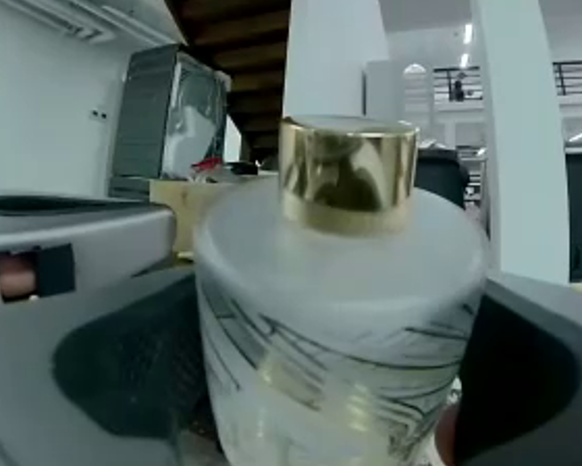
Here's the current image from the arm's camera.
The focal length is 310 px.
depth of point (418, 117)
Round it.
Roughly 2.0 m.
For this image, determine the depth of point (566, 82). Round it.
Roughly 3.8 m.
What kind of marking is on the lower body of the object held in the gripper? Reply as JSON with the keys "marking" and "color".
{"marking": "thin streaky lines", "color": "dark"}
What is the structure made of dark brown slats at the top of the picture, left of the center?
A staircase seen from below
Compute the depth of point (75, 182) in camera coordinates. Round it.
Roughly 3.1 m.
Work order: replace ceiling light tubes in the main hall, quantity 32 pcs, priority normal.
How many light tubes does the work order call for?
32 pcs
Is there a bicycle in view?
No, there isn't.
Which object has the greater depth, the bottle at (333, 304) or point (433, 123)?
Point (433, 123).
